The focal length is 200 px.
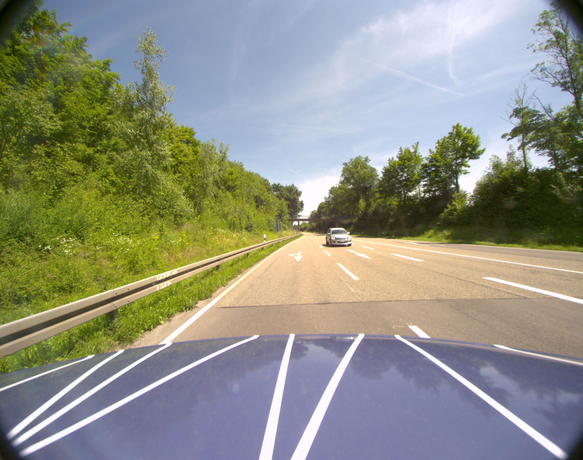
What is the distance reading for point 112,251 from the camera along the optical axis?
787cm

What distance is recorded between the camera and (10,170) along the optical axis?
280 inches

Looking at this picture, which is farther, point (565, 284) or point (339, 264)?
point (339, 264)

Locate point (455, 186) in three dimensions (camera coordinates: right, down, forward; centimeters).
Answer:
(2216, -625, 2789)

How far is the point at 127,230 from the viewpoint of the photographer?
34.4 ft

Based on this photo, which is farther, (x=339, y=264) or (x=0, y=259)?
(x=339, y=264)

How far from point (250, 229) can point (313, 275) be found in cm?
2204

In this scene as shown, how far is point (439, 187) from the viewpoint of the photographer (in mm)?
28026

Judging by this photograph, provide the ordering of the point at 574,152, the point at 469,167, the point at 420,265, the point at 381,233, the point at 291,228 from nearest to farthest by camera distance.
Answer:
the point at 420,265 < the point at 574,152 < the point at 469,167 < the point at 381,233 < the point at 291,228

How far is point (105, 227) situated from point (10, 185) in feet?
8.92

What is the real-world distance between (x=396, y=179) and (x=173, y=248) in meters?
34.5

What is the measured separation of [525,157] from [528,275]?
71.4 feet

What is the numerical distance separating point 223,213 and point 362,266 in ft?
65.0

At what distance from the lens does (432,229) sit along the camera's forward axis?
28.2m

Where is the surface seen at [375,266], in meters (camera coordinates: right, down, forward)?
(3.52, 1.47, 8.67)

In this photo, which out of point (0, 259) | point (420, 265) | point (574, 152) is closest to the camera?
point (0, 259)

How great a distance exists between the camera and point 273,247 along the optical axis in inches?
727

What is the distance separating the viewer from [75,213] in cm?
768

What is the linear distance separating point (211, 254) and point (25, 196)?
772cm

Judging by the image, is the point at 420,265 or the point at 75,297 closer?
the point at 75,297

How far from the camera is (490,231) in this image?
64.2 ft

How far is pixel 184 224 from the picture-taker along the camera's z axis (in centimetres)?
1524

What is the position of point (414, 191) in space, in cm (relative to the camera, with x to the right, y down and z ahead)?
(2154, -720, 3618)
